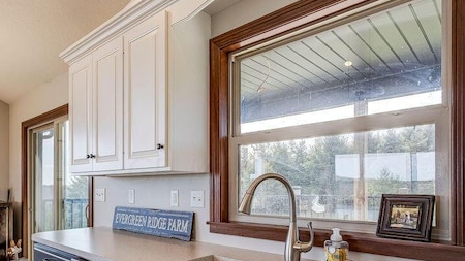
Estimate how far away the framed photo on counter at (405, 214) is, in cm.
134.1
